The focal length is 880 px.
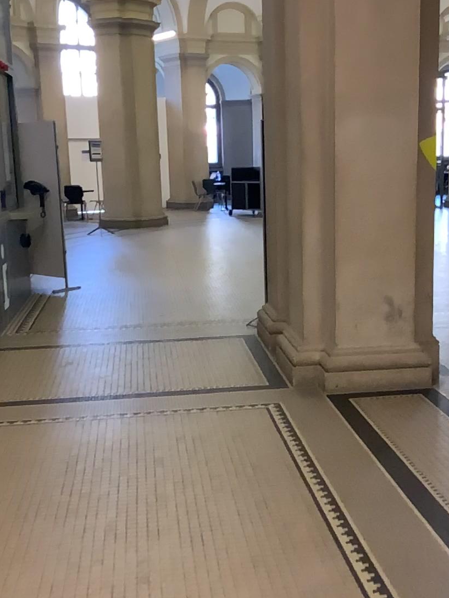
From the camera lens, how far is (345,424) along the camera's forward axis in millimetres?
4883

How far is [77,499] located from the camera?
397 cm

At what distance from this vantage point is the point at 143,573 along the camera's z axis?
3.25 meters

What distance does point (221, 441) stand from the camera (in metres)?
4.66

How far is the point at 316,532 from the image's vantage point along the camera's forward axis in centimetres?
353
